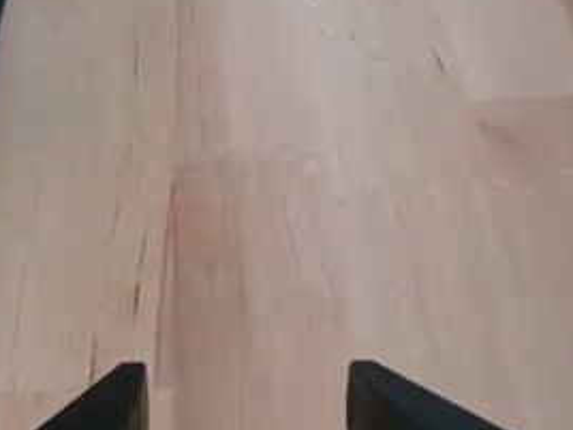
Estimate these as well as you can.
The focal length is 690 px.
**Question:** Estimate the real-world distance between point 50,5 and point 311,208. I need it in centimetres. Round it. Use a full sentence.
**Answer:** distance from point 50,5 to point 311,208 is roughly 14cm

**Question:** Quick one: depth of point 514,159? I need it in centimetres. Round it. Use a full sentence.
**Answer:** Point 514,159 lies at roughly 22cm from the camera.

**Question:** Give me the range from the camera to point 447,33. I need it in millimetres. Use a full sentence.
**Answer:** Point 447,33 has a depth from the camera of 251mm.

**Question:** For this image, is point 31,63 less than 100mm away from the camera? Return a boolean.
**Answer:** false

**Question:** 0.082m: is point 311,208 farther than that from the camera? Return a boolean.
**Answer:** true

